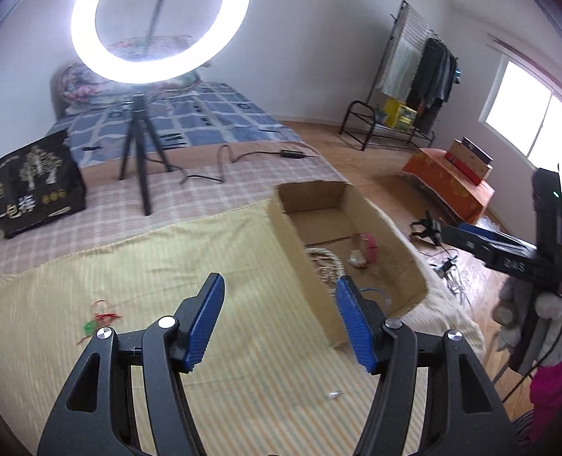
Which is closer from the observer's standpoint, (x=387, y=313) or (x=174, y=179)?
(x=387, y=313)

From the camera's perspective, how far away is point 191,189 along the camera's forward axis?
40.1cm

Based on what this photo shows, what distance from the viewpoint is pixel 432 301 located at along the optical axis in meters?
0.342

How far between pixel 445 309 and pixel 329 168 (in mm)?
447

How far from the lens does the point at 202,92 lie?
1003 mm

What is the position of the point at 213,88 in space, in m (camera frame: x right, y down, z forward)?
(-0.403, -0.835, 1.122)

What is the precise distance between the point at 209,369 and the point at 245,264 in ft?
0.508

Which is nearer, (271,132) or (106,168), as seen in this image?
(106,168)

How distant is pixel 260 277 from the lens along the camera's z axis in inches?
12.01

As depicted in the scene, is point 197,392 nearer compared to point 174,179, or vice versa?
point 197,392

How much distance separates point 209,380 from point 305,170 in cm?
49.1

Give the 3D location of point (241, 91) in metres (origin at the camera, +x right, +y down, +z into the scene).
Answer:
(-0.297, -1.016, 1.450)

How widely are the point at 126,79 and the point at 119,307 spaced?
316 mm

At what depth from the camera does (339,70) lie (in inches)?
64.00

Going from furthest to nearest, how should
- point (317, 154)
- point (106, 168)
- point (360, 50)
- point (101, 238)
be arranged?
point (360, 50), point (317, 154), point (106, 168), point (101, 238)

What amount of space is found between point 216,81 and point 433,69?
196.8 centimetres

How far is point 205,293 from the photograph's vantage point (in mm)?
95

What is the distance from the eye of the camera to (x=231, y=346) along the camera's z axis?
0.751 feet

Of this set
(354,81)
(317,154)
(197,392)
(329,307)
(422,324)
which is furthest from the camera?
(354,81)

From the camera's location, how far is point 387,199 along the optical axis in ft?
4.138

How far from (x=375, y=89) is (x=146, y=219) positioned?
6.590 ft

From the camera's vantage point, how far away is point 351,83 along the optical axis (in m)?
1.779

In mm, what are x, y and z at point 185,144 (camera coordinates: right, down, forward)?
(-260, -225, 546)
